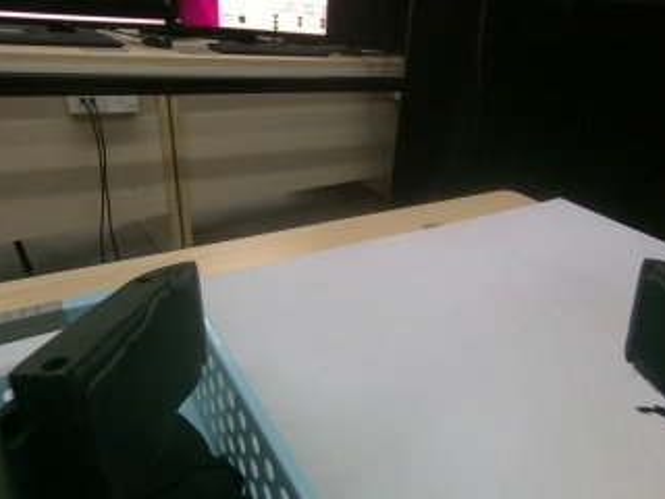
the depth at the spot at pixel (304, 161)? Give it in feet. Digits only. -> 5.7
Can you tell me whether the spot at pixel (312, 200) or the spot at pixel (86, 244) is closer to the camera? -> spot at pixel (86, 244)
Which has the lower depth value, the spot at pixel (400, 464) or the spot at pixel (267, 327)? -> spot at pixel (400, 464)
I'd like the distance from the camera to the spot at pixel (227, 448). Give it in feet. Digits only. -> 0.8
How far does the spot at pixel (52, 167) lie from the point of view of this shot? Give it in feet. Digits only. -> 4.2
